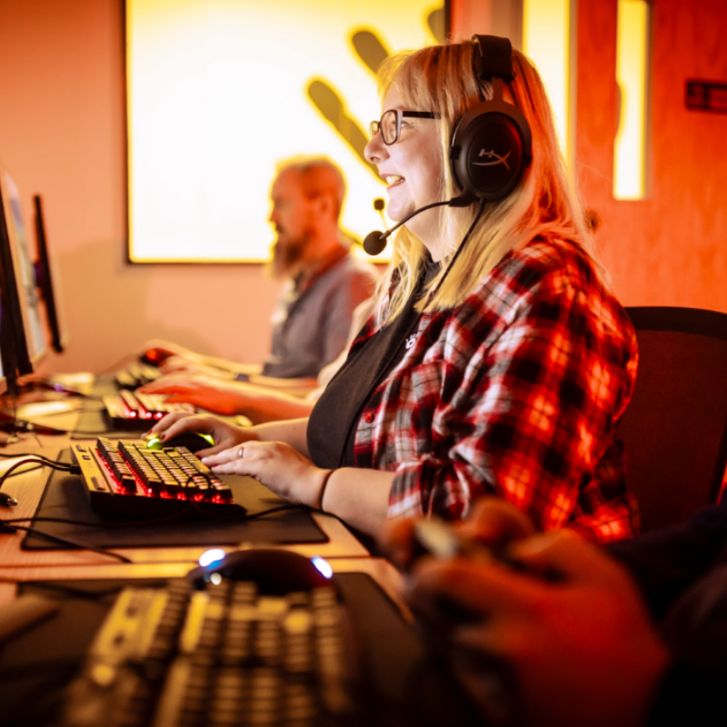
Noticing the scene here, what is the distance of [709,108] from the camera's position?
9.88 ft

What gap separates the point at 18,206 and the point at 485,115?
145 centimetres

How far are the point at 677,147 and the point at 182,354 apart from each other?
2075mm

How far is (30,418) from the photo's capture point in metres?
1.65

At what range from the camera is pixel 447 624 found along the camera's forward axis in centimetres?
43

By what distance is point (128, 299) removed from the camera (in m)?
3.15

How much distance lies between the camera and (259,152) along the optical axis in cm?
316

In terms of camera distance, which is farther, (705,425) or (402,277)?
(402,277)

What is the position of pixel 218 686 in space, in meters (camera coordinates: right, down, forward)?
(-0.08, 0.19, 0.44)

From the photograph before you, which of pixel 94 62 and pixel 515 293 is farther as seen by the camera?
pixel 94 62

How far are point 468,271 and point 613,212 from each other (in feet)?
6.80

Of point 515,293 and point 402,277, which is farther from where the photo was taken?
point 402,277

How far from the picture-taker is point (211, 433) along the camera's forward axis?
1266mm

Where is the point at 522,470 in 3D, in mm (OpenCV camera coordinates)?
(170, 114, 810)

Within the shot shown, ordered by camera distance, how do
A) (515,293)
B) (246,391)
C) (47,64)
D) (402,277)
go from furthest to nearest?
(47,64) > (246,391) > (402,277) > (515,293)

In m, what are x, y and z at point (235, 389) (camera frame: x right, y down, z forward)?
(-0.28, 0.06, 1.69)

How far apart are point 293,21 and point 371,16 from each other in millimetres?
336

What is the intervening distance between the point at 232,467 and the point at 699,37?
279 centimetres

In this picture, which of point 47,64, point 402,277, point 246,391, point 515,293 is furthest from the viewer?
point 47,64

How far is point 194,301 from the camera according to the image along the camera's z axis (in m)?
3.21

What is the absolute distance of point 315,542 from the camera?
83cm

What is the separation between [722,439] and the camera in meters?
1.01

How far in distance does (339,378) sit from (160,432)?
0.31 meters
